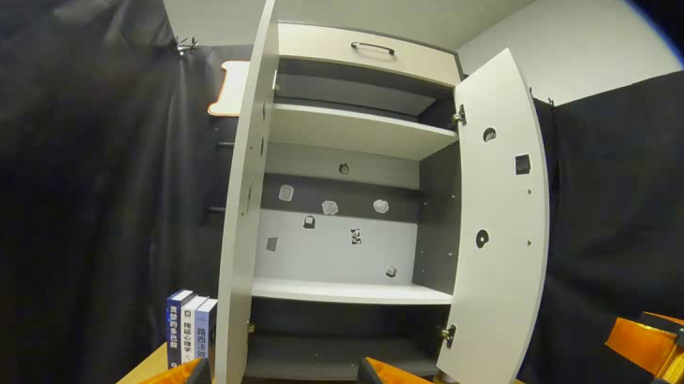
<question>Estimate depth: point (134, 42). (Unit: centimetres)</question>
<answer>~58.2 centimeters</answer>
<question>Estimate depth: point (293, 22). (Unit: centimetres)</question>
<answer>~68.0 centimeters</answer>
<question>Estimate depth: point (58, 124). (Unit: centimetres)</question>
<answer>~37.0 centimeters</answer>
